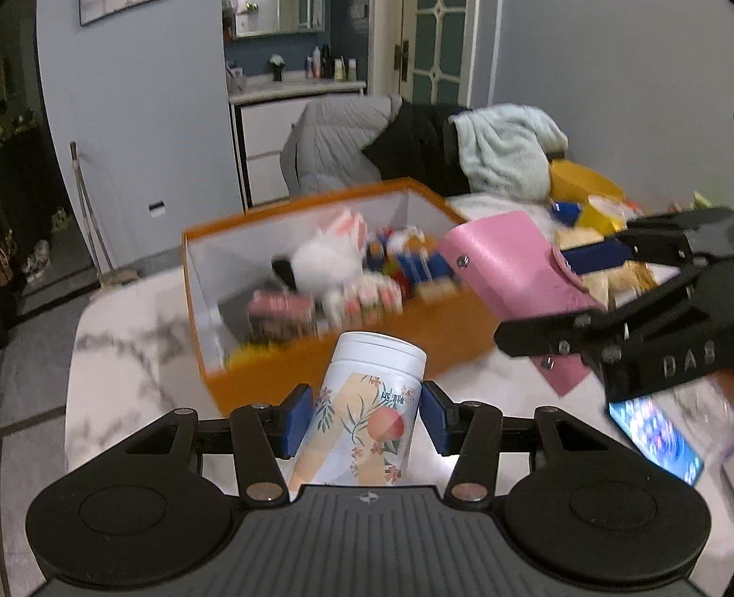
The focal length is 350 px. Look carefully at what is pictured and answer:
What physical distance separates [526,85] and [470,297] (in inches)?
41.17

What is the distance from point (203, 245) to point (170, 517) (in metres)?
0.354

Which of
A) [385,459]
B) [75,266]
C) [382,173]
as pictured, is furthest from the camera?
[75,266]

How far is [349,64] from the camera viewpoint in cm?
171.5

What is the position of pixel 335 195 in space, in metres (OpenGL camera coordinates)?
(-0.037, 0.122, -0.400)

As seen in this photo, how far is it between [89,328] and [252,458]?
1.552ft

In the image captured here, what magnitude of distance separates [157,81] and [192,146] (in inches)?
15.57

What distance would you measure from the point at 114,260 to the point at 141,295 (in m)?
1.508

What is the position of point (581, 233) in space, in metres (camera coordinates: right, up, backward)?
(0.339, 0.105, -0.472)

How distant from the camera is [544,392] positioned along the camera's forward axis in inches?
12.83

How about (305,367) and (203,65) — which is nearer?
(305,367)

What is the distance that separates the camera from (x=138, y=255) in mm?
1593

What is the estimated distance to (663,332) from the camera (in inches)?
3.14

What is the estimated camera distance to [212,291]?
39.2 cm

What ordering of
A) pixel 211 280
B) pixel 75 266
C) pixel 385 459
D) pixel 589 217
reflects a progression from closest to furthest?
pixel 385 459, pixel 211 280, pixel 589 217, pixel 75 266

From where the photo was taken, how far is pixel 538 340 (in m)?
0.130

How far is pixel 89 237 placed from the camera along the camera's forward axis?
4.197ft

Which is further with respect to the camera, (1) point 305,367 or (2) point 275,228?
(2) point 275,228

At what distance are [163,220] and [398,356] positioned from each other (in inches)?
72.53

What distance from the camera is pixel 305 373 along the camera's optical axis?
23.9 cm

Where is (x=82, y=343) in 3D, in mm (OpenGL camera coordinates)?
(-387, -58, -353)

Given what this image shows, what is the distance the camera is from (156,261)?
166.2cm

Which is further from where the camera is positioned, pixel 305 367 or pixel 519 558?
pixel 305 367
